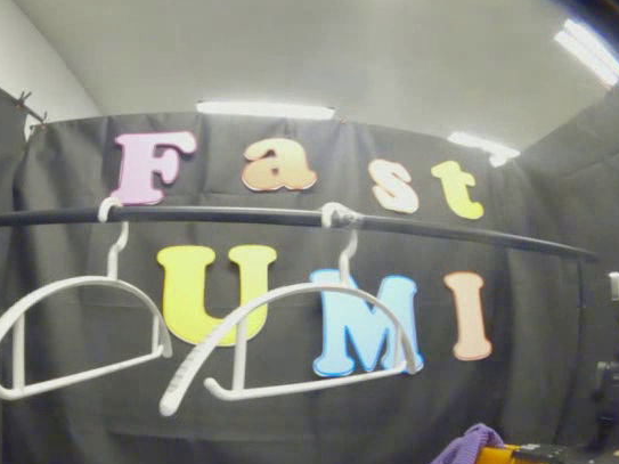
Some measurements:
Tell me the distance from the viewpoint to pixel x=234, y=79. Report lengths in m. 2.57m
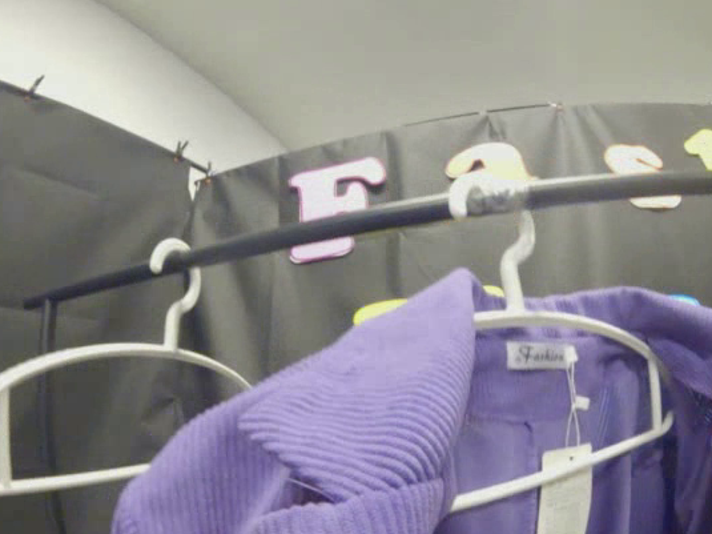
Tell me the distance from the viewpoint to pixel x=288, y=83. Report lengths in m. 2.37m
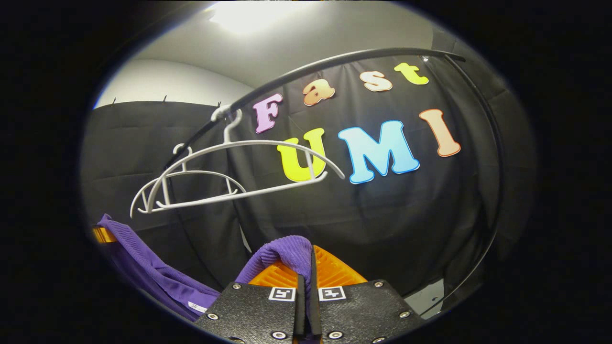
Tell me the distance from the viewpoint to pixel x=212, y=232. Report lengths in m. 0.81m
